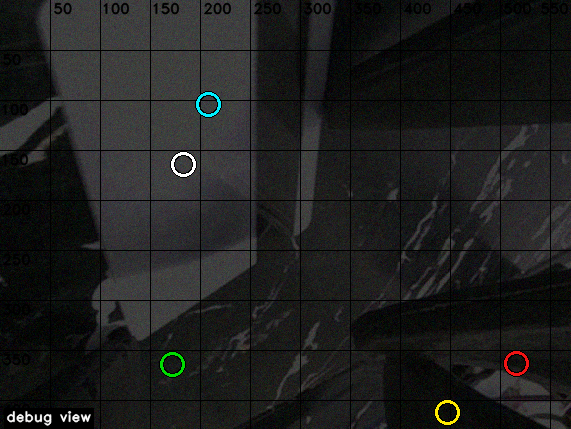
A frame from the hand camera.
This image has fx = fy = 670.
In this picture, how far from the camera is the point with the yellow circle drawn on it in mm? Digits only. 97
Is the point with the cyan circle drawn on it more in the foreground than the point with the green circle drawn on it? Yes.
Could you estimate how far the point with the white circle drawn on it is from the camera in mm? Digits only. 123
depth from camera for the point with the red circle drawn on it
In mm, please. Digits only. 126
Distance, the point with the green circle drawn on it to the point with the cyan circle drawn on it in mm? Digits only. 79
